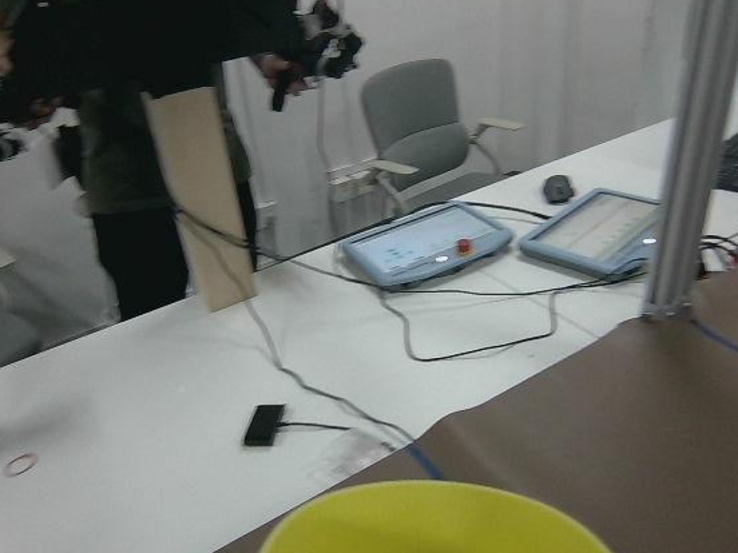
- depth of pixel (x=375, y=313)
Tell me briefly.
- In camera coordinates, pixel (x=375, y=313) has a depth of 102.3 centimeters.
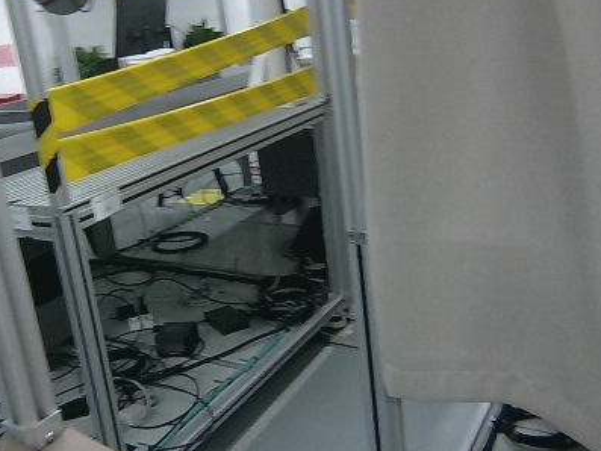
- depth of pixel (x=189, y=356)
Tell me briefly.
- In camera coordinates, pixel (x=189, y=356) has a depth of 223.2 centimeters.
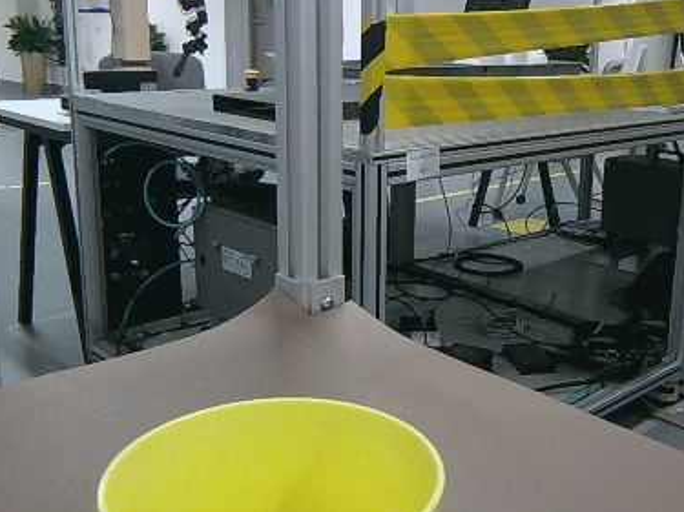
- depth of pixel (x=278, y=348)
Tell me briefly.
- In camera coordinates, pixel (x=278, y=348) has a depth of 50.5 centimeters.
